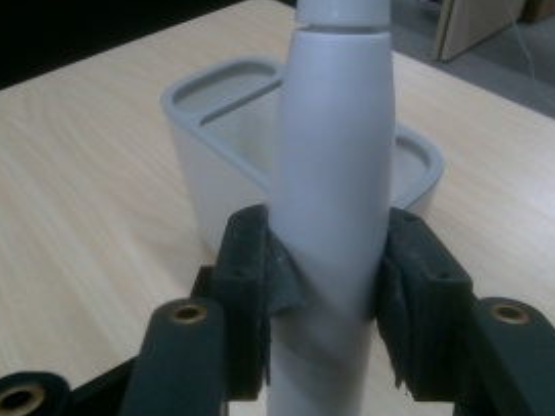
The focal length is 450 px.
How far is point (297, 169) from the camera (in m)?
0.083
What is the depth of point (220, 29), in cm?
55.7
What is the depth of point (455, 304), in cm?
7.3
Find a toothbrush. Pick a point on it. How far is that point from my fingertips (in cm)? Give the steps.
Where the fingertips would meet: pixel (315, 236), depth ~ 11.2 cm
Toothbrush: pixel (334, 171), depth ~ 8.0 cm
Forward = object depth - fingertip depth = 8.0 - 11.2 = -3.2 cm
Right of the fingertips ~ 0.1 cm
Down from the fingertips ~ -1.4 cm
Distance = sqrt(forward**2 + right**2 + down**2) = sqrt((-3.2)**2 + 0.1**2 + (-1.4)**2) = 3.5 cm
